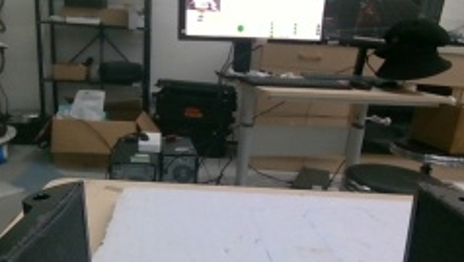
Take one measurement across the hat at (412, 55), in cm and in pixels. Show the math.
True span: about 21.6 cm
Endpoints: (409, 21), (415, 77)
Span in the image = sqrt((415 - 409)^2 + (77 - 21)^2) = 56 px
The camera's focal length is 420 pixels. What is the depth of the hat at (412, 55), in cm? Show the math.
Distance = focal length * true span / span in the image = 420 * 21.6 / 56 = 162.0 cm
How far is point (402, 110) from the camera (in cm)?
213.7
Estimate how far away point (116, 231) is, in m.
0.363
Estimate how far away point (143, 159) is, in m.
1.602
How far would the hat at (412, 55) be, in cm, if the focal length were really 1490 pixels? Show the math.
Distance = focal length * true span / span in the image = 1490 * 21.6 / 56 = 574.7 cm
